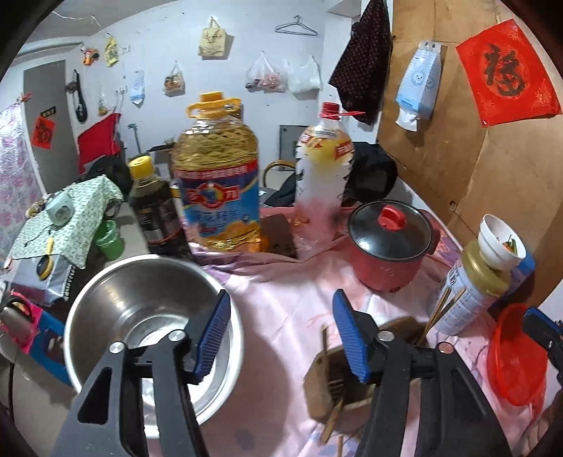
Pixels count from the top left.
How far do you reckon the surface at (281, 190) is from the surface at (263, 130)?
[1] 527 mm [2] 323 mm [3] 1404 mm [4] 860 mm
3
Need the closer of the surface at (424, 364) and the surface at (395, 79) to the camera.
[1] the surface at (424, 364) [2] the surface at (395, 79)
1
Along the viewing direction, how far away is the surface at (142, 207)?
[1] 569 mm [2] 263 mm
2
From this vantage point, how far off is the surface at (281, 190)?
[1] 1903 mm [2] 1124 mm
2
I'd like the distance from the camera to the surface at (413, 116).
[1] 184 mm [2] 620 mm [3] 338 mm
2
